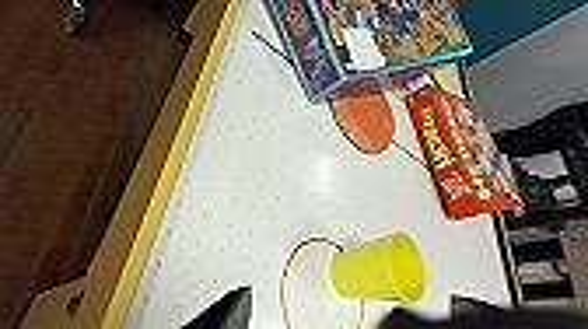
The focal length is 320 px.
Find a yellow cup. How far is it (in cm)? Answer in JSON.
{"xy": [376, 267], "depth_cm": 31.5}
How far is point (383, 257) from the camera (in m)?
0.312
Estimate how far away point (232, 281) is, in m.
0.283
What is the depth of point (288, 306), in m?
0.314
